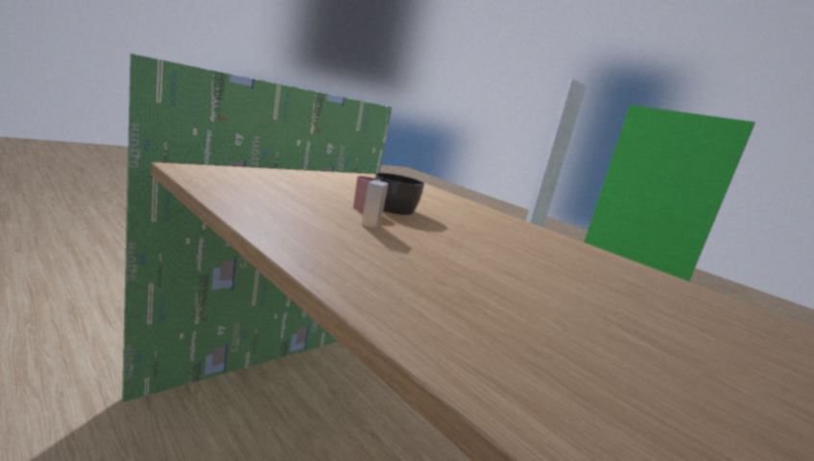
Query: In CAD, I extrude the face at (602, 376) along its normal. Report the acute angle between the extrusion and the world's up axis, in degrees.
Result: about 0 deg
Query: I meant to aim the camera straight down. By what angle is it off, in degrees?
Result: about 74 deg
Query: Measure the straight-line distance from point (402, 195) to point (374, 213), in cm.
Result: about 14.2 cm
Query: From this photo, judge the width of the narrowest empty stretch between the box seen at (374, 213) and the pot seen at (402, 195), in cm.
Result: about 9.9 cm
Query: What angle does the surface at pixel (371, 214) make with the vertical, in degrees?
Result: about 0 deg
